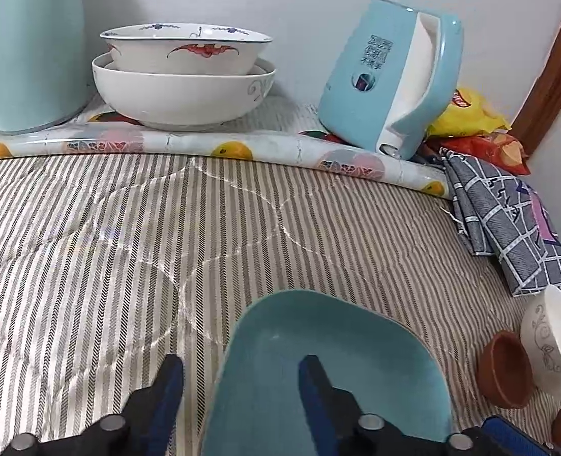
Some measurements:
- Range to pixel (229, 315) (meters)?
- It's 0.189 metres away.
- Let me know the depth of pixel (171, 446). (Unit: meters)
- Somewhere near 0.125 metres.
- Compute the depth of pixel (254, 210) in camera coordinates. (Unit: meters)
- About 0.259 metres from the camera.
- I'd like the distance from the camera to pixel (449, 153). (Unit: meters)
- Somewhere near 0.352 metres.
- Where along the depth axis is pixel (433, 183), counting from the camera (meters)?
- Roughly 0.354 metres.
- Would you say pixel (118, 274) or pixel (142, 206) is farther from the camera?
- Pixel (142, 206) is the more distant one.
